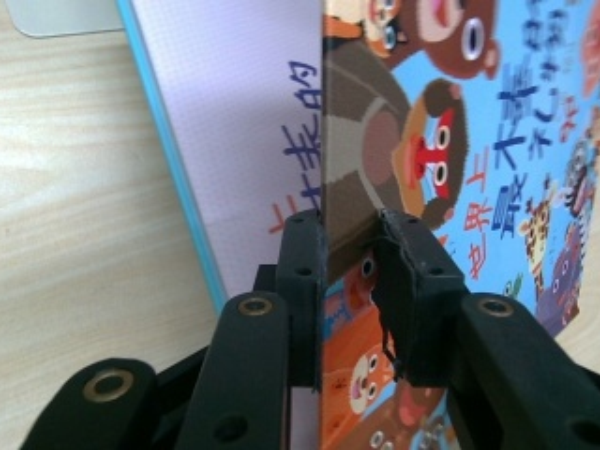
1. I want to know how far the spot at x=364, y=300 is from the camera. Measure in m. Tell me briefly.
The spot at x=364, y=300 appears at a camera distance of 0.109 m.
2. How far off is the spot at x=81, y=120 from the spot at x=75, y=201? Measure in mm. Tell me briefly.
Measured point to point, the spot at x=75, y=201 and the spot at x=81, y=120 are 42 mm apart.
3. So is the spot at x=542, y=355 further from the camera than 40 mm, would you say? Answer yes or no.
yes
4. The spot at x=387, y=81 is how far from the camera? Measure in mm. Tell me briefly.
The range from the camera to the spot at x=387, y=81 is 97 mm.
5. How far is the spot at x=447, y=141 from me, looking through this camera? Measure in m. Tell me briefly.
The spot at x=447, y=141 is at a depth of 0.130 m.
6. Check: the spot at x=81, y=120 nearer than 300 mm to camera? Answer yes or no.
yes
